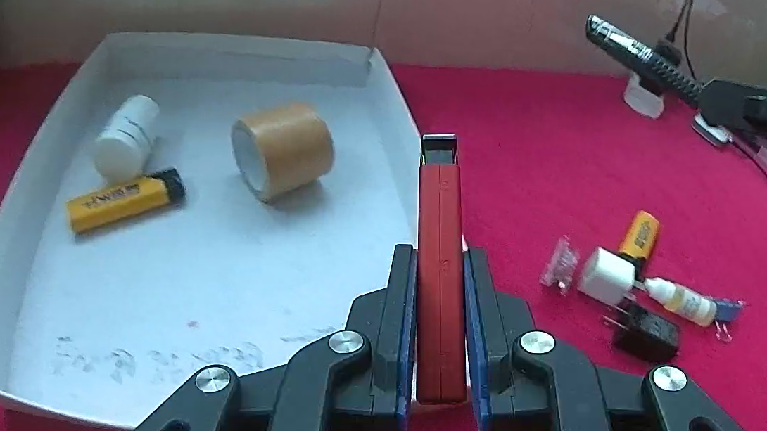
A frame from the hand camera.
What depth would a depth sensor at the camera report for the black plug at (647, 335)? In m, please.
The black plug at (647, 335) is at a depth of 0.225 meters.
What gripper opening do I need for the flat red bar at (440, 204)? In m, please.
A gripper closing on the flat red bar at (440, 204) needs an opening of about 0.012 meters.
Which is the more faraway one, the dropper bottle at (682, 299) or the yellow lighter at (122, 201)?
Given the dropper bottle at (682, 299) and the yellow lighter at (122, 201), the farther one from the lens is the dropper bottle.
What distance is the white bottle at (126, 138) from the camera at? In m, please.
The white bottle at (126, 138) has a depth from the camera of 0.217 meters.
